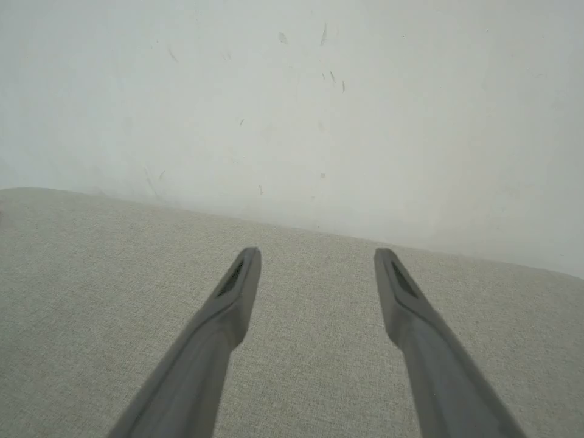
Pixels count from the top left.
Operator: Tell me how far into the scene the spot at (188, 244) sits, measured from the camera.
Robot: Roughly 40.1 cm.
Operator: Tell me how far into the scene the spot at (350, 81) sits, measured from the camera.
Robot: Roughly 45.9 cm.
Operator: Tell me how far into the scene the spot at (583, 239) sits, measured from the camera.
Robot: Roughly 42.6 cm.
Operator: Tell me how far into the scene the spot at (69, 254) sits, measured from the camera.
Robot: Roughly 37.8 cm.
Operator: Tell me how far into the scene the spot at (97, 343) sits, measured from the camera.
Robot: Roughly 25.7 cm.
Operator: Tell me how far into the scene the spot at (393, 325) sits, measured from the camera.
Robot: Roughly 8.5 cm.
